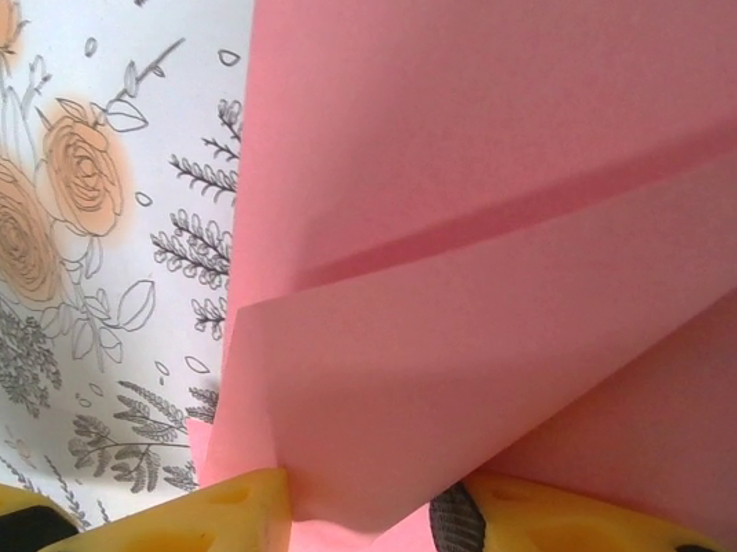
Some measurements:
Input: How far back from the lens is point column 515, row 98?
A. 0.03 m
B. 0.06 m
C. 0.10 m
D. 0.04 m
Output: B.
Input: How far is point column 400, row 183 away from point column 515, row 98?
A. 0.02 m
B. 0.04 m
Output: A.
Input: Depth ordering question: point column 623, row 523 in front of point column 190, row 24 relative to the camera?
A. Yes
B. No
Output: A.
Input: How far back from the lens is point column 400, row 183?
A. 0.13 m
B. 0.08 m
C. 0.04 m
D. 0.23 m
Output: B.
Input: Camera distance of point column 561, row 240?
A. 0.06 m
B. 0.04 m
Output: A.
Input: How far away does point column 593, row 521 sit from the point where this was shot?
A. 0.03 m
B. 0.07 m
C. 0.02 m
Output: B.
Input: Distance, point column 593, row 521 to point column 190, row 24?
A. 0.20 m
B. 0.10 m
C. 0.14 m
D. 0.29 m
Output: B.
